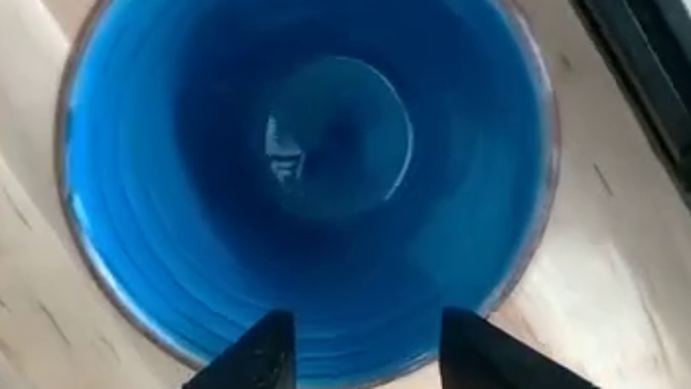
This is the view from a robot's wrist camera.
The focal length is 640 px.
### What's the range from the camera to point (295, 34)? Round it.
Approx. 7 inches.

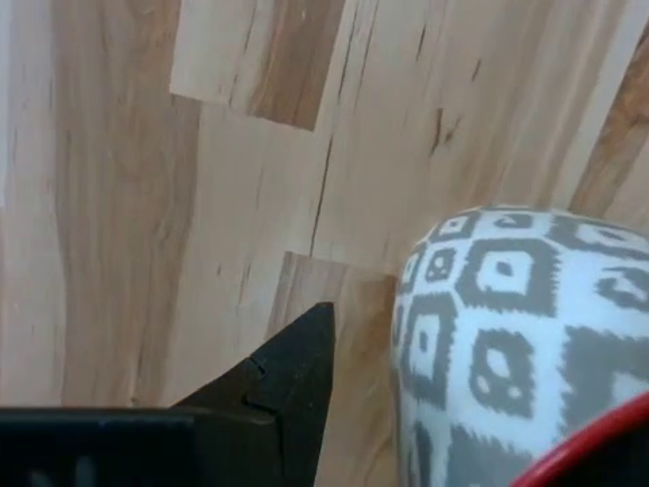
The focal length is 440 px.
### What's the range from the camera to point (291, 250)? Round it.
Approx. 6 inches.

